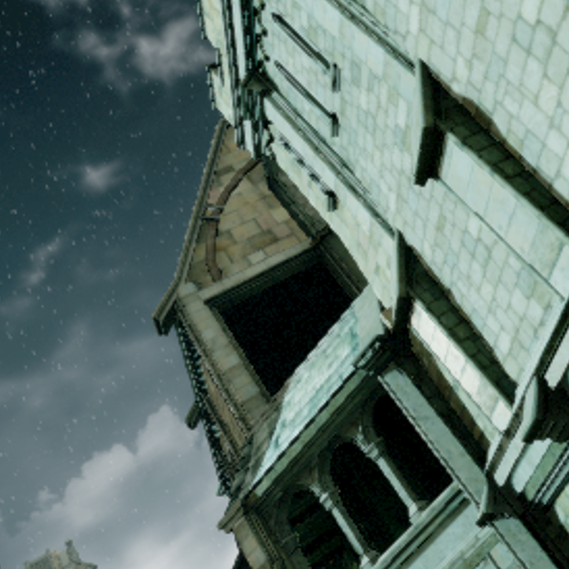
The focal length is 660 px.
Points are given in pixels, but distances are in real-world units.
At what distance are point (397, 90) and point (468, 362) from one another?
3.97 m

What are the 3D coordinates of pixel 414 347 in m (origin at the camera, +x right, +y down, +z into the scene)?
(2.43, 1.09, 12.32)

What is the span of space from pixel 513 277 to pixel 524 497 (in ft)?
12.7

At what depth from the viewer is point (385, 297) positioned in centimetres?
1269

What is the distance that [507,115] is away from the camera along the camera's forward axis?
6848 mm

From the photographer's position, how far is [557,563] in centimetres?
992

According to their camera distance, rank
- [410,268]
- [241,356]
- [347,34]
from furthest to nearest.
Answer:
[241,356] > [410,268] > [347,34]

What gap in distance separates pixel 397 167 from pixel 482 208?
269 cm

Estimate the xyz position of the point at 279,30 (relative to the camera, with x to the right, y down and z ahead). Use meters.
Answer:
(-0.08, -4.69, 11.69)

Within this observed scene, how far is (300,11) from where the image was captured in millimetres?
10654

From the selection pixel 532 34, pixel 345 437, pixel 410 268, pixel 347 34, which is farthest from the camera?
pixel 345 437

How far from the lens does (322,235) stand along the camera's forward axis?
1844 centimetres

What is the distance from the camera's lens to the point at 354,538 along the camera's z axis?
13068 millimetres

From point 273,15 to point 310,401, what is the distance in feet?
24.9

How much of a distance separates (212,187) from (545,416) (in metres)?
14.6

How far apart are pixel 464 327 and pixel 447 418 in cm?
217

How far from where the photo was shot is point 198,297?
1805 cm

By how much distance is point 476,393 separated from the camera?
9.80m

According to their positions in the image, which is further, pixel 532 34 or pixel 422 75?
pixel 422 75

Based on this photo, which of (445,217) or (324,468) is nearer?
(445,217)

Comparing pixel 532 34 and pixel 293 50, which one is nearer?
pixel 532 34

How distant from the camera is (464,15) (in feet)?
22.4

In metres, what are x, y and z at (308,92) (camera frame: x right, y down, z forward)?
(0.47, -3.63, 12.08)
